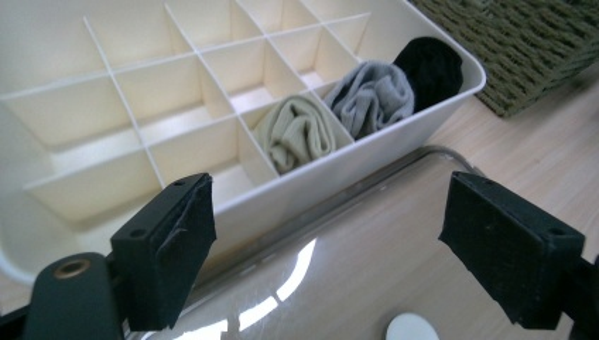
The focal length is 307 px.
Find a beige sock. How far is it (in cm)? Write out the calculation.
Location: (297, 133)
Endpoints: (263, 148), (326, 116)
Apparent size = √((326 − 263)² + (148 − 116)²) = 71 px
Real size ≈ 4.2 cm
Depth = focal length × real size ÷ apparent size = 307 × 4.2 ÷ 71 = 18.2 cm
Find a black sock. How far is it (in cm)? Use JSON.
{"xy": [434, 67], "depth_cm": 22.2}
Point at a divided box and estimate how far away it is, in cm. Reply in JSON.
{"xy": [176, 106], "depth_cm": 24.4}
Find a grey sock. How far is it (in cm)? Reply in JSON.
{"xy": [375, 97], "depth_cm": 19.6}
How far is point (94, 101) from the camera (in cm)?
20.1
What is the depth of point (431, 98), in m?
0.21
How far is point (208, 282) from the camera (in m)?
0.18
